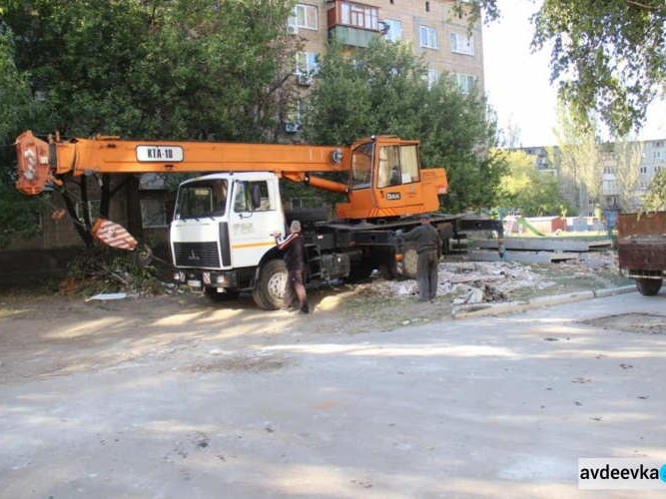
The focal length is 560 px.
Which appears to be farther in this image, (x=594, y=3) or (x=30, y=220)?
(x=30, y=220)

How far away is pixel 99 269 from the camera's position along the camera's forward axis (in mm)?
15028

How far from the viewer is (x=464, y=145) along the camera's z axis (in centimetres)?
2138

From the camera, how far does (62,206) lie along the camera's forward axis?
69.5 feet

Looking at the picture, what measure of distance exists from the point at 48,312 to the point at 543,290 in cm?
1061

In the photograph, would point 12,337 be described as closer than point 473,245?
Yes

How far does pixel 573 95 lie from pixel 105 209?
13.9 meters

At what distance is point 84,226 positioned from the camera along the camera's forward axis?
1343 cm

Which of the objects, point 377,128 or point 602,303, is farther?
point 377,128

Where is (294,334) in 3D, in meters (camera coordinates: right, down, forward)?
(-0.64, 1.41, 9.29)

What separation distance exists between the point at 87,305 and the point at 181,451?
9680mm

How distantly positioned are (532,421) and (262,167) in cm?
886

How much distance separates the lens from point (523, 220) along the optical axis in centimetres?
4855

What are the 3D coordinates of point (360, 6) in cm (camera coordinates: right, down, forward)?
(147, -1271, 2941)

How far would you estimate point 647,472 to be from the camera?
12.3 ft

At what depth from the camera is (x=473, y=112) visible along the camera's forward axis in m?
22.2

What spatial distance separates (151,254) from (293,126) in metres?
9.01

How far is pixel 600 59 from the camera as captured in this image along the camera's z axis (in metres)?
6.69

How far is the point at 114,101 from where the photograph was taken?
49.6 feet

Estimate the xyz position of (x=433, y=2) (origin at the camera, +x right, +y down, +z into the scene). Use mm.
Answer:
(6268, -15345, 34828)

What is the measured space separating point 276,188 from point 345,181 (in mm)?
5980

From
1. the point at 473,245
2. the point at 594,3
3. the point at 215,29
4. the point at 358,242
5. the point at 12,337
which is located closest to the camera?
the point at 594,3

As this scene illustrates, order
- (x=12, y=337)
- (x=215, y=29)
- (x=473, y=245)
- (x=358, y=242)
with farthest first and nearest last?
(x=473, y=245) → (x=215, y=29) → (x=358, y=242) → (x=12, y=337)
